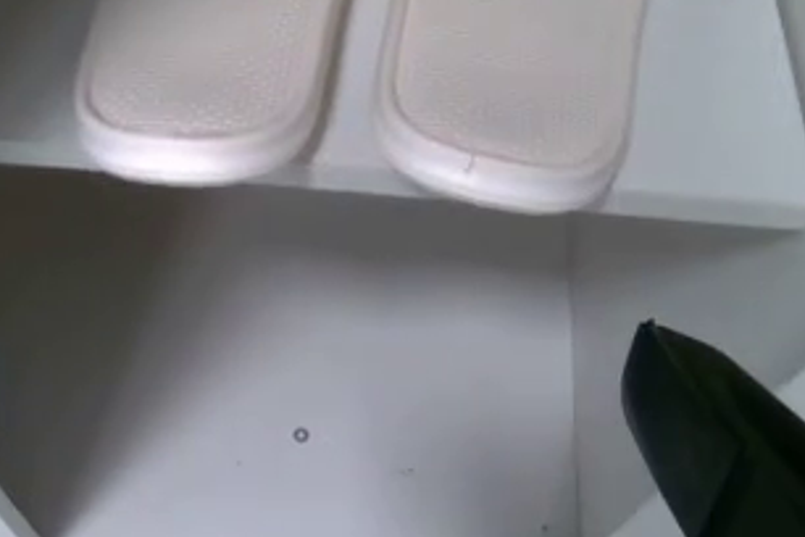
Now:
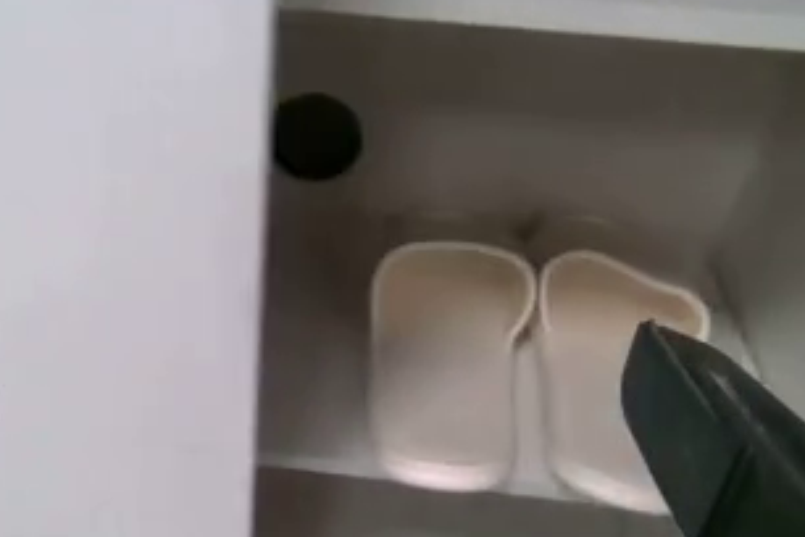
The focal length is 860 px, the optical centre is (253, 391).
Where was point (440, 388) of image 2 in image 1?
[207, 12]
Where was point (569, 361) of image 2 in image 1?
out of view
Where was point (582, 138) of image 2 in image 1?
out of view
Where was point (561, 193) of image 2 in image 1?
out of view
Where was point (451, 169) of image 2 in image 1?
out of view
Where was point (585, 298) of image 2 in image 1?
out of view
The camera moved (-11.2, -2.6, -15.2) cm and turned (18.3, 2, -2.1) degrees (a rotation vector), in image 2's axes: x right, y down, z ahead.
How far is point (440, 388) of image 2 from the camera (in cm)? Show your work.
Same point in image 1: (207, 12)
Lens distortion: small
Without the rotation = (207, 12) rotated by (-18.3, -2, 2.1) degrees = (190, 306)
Disparity in x = 190 − 440 = -250 px
Pixels from centre = 190 − 253 = -63 px
Depth = (focal length × move right − pixels from centre × move ahead) / disparity = (860 × (-11.2) − (-63) × (-15.2)) / (-250) = (-9632 − 957.6) / (-250) = -10589.6 / (-250) = 42.4 cm
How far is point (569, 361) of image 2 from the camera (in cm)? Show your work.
Same point in image 1: out of view, so can't triangulate
Depth by eye ≈ 42.5 cm
